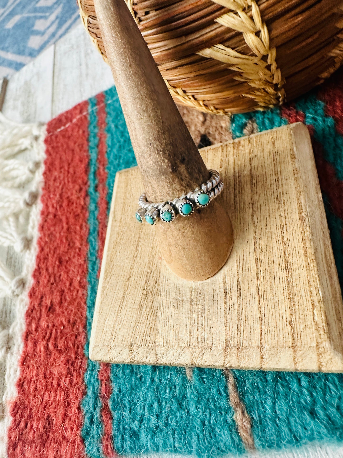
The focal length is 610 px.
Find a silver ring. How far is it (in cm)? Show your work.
Pixel: (180, 203)
Edges: (137, 219), (223, 185)
Size in the image = √((223 − 137)² + (219 − 185)²) = 92 px
Actual size ≈ 2.1 cm
Depth = focal length × actual size ÷ size in the image = 610 × 2.1 ÷ 92 = 13.9 cm
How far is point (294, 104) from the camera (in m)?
0.17
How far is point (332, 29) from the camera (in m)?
0.14
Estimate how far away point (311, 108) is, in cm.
16.7
